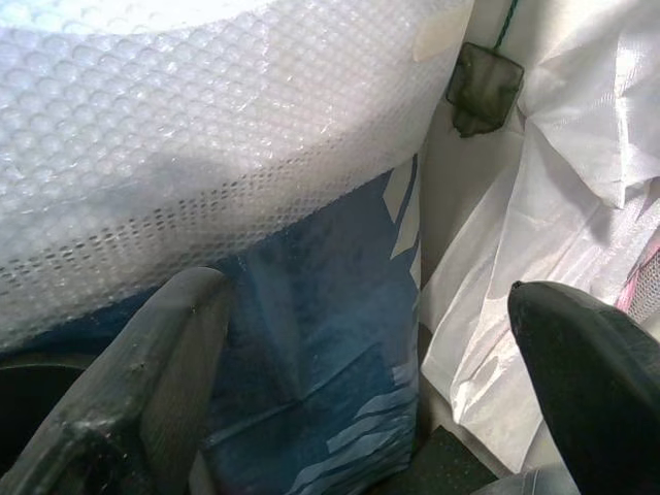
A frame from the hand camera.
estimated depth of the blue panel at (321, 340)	0.421 m.
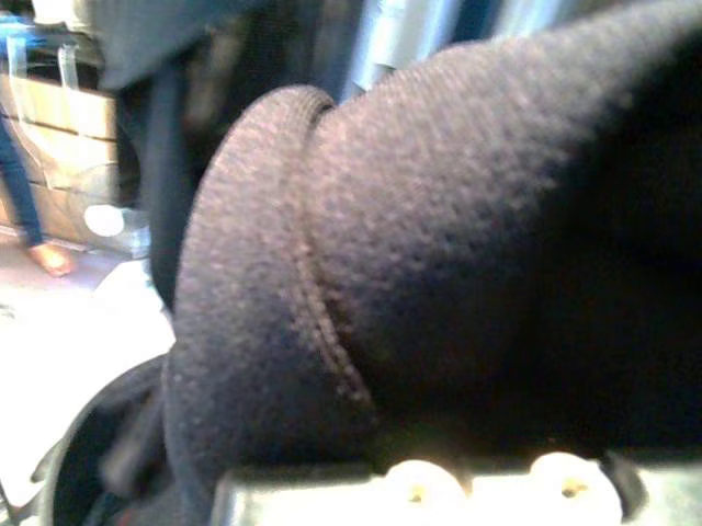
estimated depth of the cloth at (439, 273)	0.064 m.
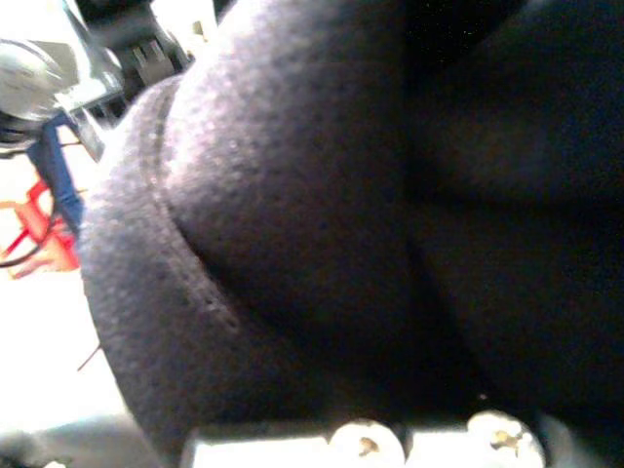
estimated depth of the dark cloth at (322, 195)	0.068 m.
